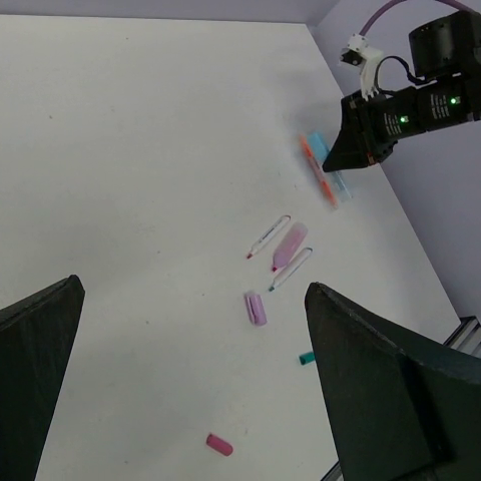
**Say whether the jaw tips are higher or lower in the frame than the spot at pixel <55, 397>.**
Higher

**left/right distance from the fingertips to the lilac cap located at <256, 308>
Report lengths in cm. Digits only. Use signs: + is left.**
-7

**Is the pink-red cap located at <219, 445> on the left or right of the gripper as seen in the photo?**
right

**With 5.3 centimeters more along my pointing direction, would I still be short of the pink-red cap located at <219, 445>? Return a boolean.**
False

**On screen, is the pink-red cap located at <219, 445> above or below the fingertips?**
Below

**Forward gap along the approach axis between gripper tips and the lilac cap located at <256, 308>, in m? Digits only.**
0.18

